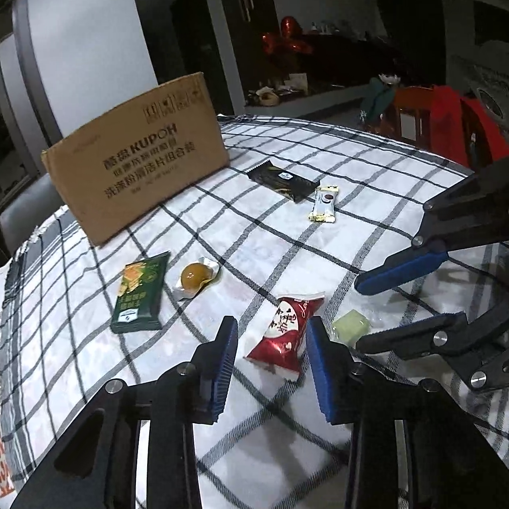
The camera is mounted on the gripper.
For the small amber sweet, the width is 26 millimeters.
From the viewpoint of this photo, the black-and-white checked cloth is 109 millimeters away.
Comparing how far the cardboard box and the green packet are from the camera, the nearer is the green packet.
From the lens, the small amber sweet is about 196 millimeters away.
